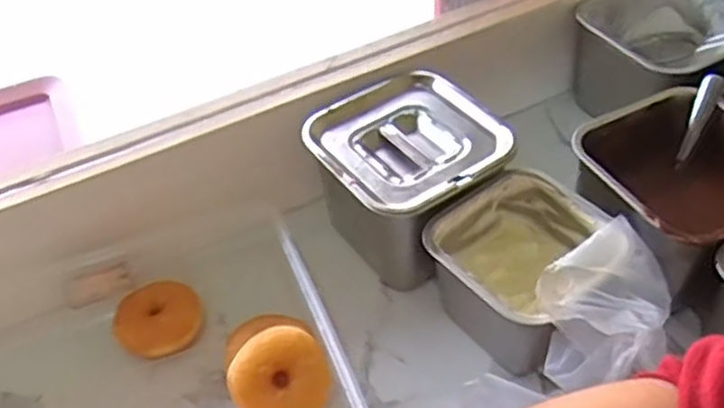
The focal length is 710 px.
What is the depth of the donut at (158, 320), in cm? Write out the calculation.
Edge pixels: (113, 319), (205, 319)
True span ≈ 7.4 cm
Apparent span = 205 - 113 = 92 px
Distance = focal length × true span / apparent span = 710 × 7.4 / 92 = 57.1 cm
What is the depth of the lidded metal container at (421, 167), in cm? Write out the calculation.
Edge pixels: (461, 88), (340, 235)
True span ≈ 16.2 cm
Apparent span = √((461 - 340)² + (235 - 88)²) = 190 px
Distance = focal length × true span / apparent span = 710 × 16.2 / 190 = 60.5 cm
